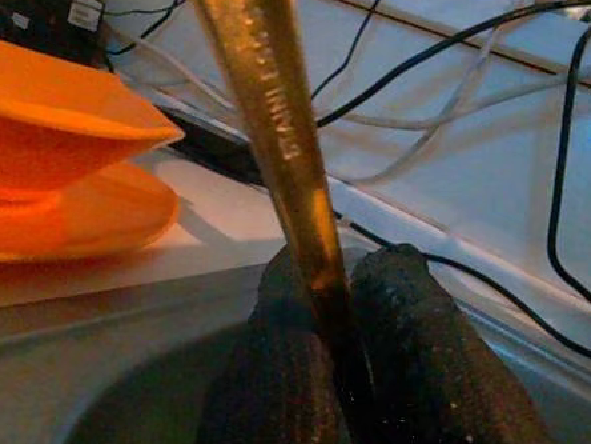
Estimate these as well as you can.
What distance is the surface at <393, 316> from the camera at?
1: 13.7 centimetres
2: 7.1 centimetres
2
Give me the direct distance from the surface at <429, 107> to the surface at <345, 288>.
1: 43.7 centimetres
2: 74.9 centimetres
1
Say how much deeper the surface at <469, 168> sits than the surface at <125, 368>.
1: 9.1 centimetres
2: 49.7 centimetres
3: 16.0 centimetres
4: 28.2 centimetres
4
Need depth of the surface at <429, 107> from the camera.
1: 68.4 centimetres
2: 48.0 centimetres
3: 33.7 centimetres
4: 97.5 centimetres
2
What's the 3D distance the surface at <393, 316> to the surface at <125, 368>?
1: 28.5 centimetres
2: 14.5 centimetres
2
